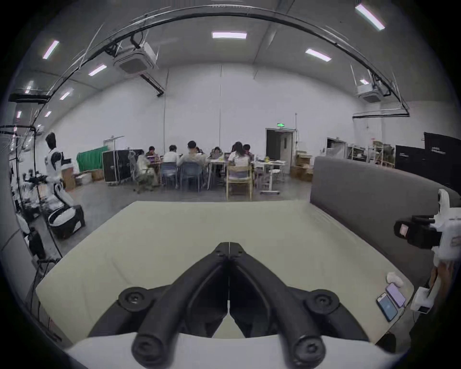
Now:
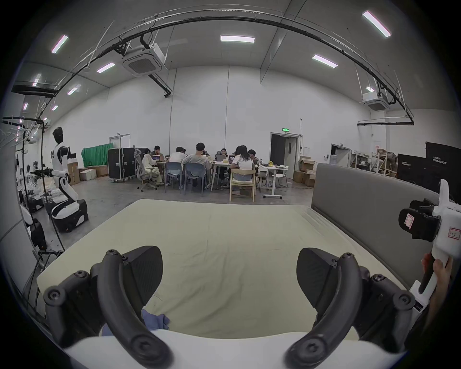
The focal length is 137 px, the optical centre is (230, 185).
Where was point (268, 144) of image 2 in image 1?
[263, 139]
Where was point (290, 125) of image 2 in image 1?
[285, 120]
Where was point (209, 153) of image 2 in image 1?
[204, 151]
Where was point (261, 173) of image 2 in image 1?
[257, 169]
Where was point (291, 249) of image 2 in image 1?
[291, 247]
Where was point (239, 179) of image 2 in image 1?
[235, 176]
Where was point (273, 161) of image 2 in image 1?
[269, 157]
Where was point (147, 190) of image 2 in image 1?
[143, 192]
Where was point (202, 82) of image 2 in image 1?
[194, 80]
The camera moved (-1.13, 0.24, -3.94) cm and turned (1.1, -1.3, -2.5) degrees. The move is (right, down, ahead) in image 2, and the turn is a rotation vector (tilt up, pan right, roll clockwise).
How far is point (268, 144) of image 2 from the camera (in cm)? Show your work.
Same point in image 1: (263, 139)
Lens distortion: small
With the camera's turn undone = (263, 139) rotated by (-1.1, 1.3, 2.5) degrees = (268, 143)
Shift in y = 143 - 144 = -1 px, too small to triangulate
Depth by eye ≈ 596.0 cm
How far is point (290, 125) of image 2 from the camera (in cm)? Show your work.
Same point in image 1: (285, 120)
Lens distortion: too large to triangulate
Depth by eye ≈ 577.7 cm
